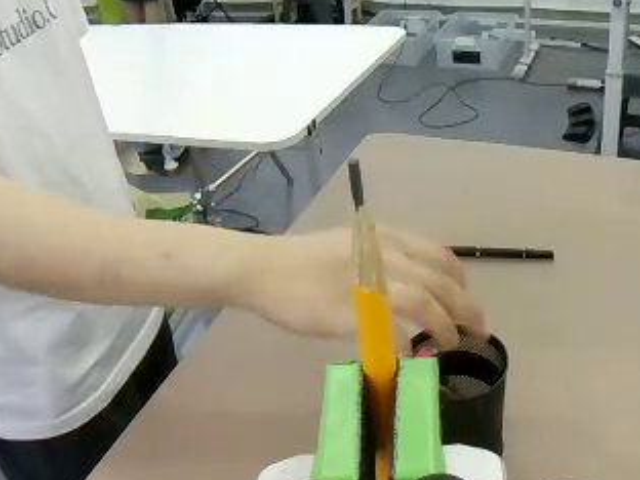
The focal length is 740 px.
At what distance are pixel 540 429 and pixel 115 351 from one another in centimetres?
46.7

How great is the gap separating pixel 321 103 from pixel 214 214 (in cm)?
168.1

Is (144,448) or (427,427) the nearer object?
(427,427)

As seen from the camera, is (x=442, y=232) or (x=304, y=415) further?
(x=442, y=232)

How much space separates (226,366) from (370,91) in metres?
3.149

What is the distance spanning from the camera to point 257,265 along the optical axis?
19.25 inches

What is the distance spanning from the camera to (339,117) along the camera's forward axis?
3476mm

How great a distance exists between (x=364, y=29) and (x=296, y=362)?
1.016 metres

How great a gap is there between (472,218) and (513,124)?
2507 millimetres

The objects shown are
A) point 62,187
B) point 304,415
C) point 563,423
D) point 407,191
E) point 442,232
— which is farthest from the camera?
point 407,191

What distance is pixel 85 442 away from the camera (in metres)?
0.828

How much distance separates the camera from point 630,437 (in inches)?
22.82

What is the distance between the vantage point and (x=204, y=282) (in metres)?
0.494

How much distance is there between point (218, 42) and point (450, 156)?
78.1 centimetres

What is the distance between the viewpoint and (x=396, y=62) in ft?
13.156

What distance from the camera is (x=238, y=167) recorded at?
2797mm

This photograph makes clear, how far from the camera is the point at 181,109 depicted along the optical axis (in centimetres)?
129.8

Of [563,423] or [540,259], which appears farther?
[540,259]

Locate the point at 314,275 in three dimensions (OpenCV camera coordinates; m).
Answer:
(-0.004, 0.023, 0.483)

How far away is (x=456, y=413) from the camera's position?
0.526 meters

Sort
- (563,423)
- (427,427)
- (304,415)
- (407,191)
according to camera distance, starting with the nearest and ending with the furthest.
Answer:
(427,427)
(563,423)
(304,415)
(407,191)

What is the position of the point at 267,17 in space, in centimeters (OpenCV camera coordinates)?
(-36.6, -148.9, 483.6)

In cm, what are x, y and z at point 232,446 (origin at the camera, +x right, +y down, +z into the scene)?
(-7.8, 18.0, 63.3)
